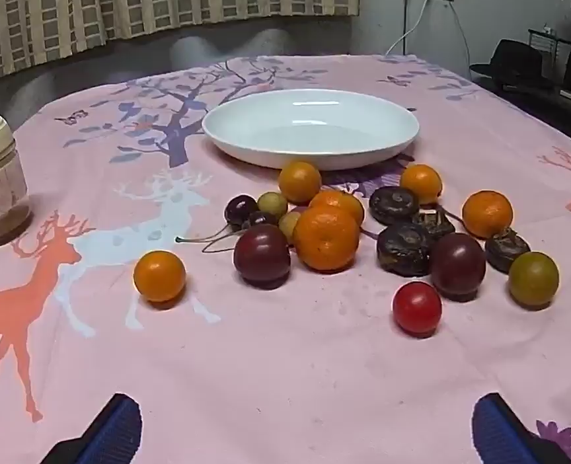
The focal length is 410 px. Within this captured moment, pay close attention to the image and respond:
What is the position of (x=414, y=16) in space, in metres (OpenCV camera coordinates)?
(0.456, -0.815, 1.305)

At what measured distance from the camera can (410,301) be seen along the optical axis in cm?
22.8

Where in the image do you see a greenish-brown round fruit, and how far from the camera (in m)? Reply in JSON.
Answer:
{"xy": [533, 279], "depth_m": 0.234}

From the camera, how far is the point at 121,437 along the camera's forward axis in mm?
90

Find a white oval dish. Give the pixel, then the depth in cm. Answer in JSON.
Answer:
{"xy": [312, 129], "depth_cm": 51.7}

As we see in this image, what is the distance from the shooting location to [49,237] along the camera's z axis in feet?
1.12

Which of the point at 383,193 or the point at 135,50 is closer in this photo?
the point at 383,193

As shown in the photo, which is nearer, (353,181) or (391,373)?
(391,373)

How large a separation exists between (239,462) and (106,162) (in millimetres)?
423

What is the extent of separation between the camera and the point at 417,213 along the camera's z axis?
33.4 centimetres

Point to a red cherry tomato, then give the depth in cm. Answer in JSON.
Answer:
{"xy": [418, 309], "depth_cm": 22.5}

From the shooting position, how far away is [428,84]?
0.72 metres

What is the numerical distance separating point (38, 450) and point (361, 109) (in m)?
0.54

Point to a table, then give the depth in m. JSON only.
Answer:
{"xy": [312, 446], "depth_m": 0.167}

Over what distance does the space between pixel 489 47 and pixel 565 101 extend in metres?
0.48

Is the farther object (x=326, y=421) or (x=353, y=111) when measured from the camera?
(x=353, y=111)

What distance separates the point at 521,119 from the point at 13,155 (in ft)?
2.25

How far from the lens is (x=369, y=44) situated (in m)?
1.34

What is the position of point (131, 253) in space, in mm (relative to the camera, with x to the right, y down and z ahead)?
(-127, 15, 318)

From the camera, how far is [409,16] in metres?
1.30

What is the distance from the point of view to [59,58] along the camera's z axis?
1.00 meters
